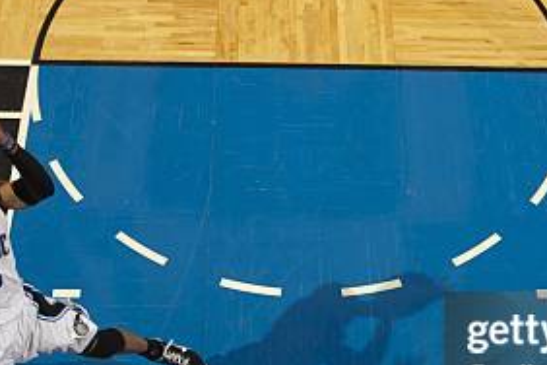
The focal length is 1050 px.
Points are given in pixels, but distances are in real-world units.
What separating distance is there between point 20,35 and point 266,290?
2.54 meters

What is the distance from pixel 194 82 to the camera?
22.4 feet

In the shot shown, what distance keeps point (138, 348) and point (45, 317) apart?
0.55 metres

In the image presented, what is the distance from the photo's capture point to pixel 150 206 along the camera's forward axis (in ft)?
20.4

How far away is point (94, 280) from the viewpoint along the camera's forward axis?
5884mm

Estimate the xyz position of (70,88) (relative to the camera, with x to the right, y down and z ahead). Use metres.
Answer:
(-1.28, -0.59, 6.77)

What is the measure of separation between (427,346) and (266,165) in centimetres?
154

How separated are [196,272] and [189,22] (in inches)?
79.9

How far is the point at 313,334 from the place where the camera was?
18.7 ft

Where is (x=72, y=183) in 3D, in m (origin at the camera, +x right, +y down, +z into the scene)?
(-1.18, 0.01, 6.31)

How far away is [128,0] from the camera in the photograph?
23.9 ft

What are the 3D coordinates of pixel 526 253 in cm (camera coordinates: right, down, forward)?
(146, 41, 600)

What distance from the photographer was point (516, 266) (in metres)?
5.94

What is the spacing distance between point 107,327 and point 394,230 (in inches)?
68.2

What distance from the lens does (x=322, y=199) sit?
6279 mm

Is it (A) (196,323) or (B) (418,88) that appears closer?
(A) (196,323)

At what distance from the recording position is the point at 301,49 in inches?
277

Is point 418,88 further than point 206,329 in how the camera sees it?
Yes

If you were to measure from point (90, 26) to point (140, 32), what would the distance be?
0.34 meters

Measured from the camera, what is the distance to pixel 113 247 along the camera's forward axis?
6.03 meters

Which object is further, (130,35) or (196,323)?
(130,35)
